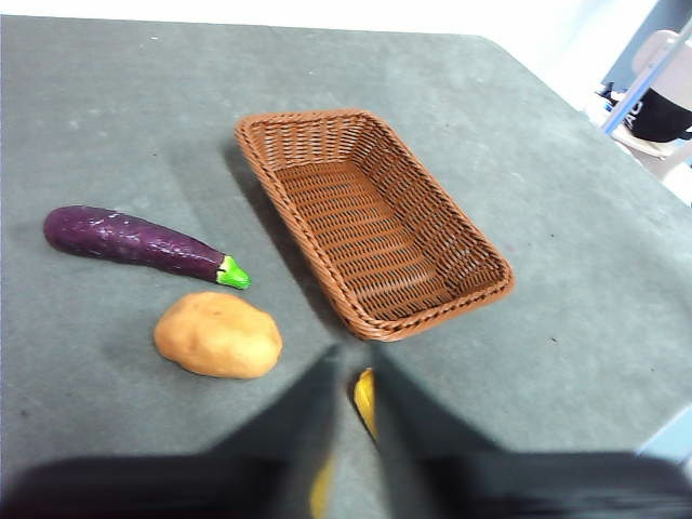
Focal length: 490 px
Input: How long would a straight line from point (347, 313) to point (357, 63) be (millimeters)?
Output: Measured point to point, point (347, 313) and point (357, 63) are 579 mm apart.
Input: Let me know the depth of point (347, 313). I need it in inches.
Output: In this image, the depth of point (347, 313) is roughly 15.8 in.
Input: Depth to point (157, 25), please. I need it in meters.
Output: The depth of point (157, 25) is 0.712 m.
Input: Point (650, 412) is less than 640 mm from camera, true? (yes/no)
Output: yes
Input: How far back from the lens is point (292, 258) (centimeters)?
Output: From the viewpoint of this photo, point (292, 258) is 49.8 cm away.
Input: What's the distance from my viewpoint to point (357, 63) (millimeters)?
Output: Looking through the camera, point (357, 63) is about 838 mm away.
